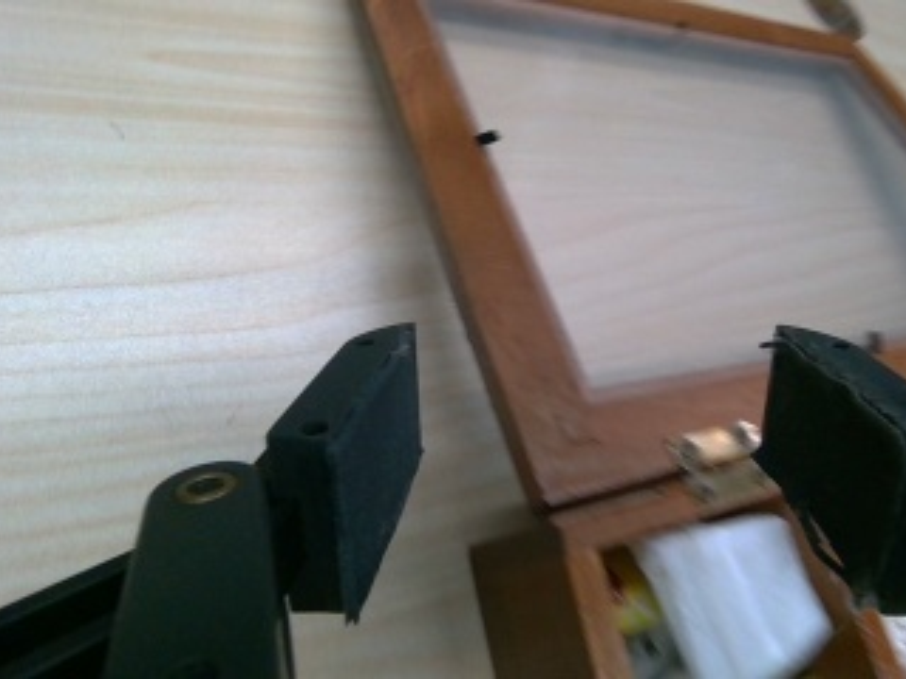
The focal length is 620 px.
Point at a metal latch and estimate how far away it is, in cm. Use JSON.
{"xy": [712, 451], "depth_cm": 13.1}
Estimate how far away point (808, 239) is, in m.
0.259
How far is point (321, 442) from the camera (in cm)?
6.8
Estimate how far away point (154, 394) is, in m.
0.135
